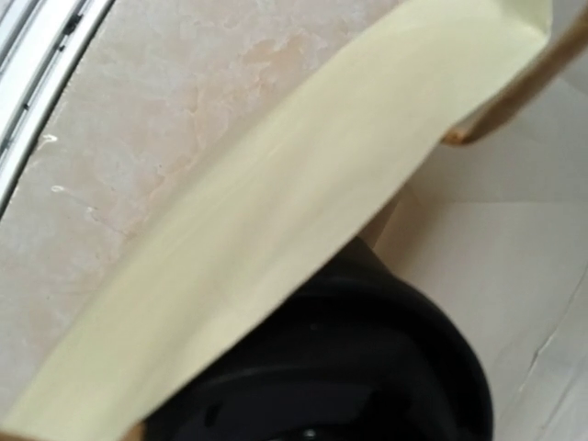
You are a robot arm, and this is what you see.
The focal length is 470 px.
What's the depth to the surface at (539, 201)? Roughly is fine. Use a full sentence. The depth of the surface at (539, 201) is 17 in.
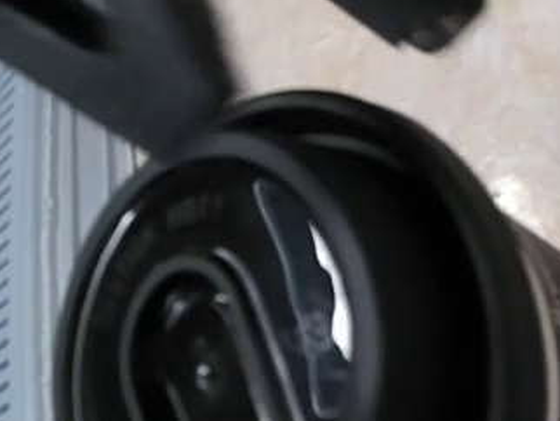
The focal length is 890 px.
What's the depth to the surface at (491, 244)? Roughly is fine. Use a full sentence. The depth of the surface at (491, 244) is 4 in.
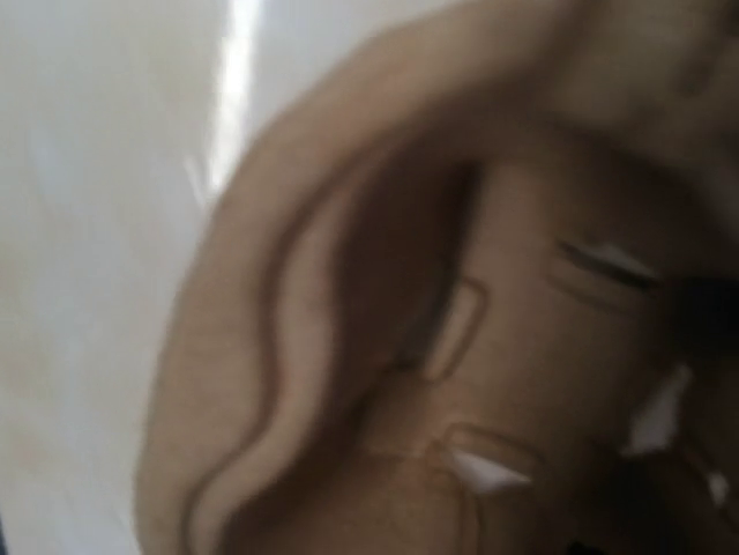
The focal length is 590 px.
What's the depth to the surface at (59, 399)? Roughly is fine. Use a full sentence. The depth of the surface at (59, 399) is 5 in.
